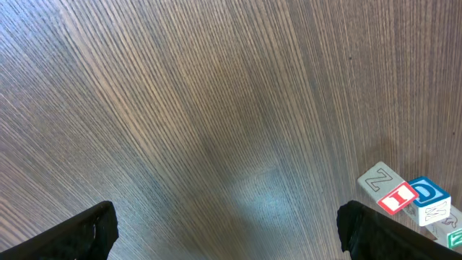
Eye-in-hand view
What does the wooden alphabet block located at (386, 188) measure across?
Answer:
Around 2.9 cm, I'd say.
